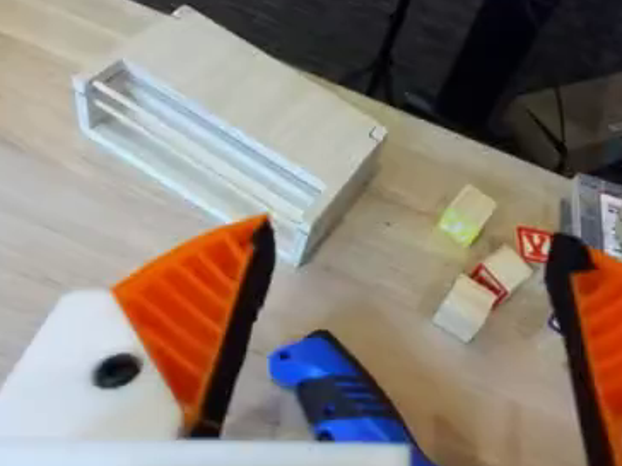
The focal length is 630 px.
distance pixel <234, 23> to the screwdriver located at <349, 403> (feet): 5.5
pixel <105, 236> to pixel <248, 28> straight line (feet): 5.1
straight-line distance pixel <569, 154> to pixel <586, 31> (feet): 2.7
